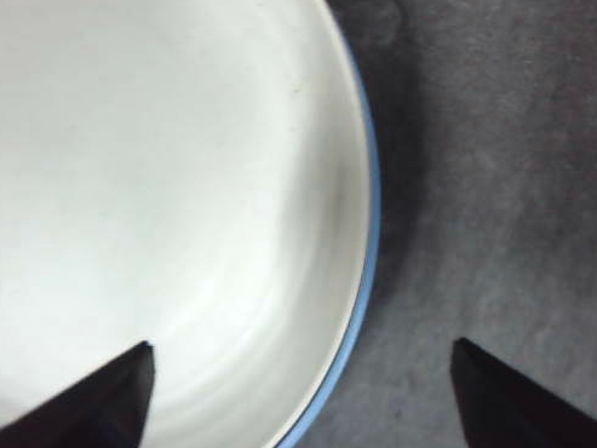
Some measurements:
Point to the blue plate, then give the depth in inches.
(365, 229), 5.7 in
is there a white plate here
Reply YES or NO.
YES
